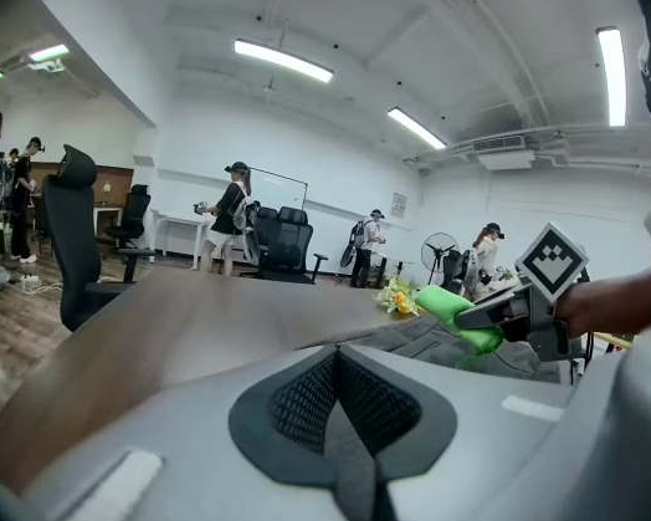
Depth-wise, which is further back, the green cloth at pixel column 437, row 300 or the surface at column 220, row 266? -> The surface at column 220, row 266.
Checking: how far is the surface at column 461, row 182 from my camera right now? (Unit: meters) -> Approx. 3.285m.
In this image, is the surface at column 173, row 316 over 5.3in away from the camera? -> Yes.
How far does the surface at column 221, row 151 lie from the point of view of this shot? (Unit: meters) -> Approx. 2.631m.
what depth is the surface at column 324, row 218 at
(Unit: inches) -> Approx. 141.9in.
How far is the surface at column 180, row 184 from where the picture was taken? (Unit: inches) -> Approx. 100.3in.
